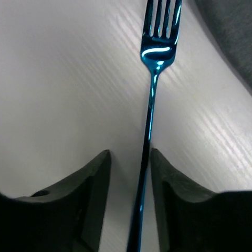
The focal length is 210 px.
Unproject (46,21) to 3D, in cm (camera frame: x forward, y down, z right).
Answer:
(14.5, -7.2, -5.4)

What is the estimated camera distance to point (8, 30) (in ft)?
0.492

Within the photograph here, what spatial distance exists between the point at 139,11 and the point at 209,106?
78 millimetres

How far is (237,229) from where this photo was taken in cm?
3.0

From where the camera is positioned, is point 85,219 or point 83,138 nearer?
point 85,219

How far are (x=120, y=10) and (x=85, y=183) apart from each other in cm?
11.3

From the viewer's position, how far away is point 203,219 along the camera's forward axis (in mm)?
42

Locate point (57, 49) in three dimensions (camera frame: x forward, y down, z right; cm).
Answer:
(14.7, -5.3, -4.8)

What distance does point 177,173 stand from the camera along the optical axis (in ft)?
0.318

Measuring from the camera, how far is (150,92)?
5.45 inches

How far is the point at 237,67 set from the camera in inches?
5.14

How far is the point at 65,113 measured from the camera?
153 mm

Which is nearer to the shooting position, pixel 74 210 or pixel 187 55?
pixel 74 210

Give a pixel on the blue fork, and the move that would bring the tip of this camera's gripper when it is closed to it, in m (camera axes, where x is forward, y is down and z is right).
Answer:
(150, 105), offset (-0.010, -0.034, 0.013)

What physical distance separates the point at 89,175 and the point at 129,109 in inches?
2.44

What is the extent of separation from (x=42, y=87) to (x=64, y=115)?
0.025 meters

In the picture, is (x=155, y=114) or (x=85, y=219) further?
(x=155, y=114)

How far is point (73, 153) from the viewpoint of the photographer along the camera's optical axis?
156mm
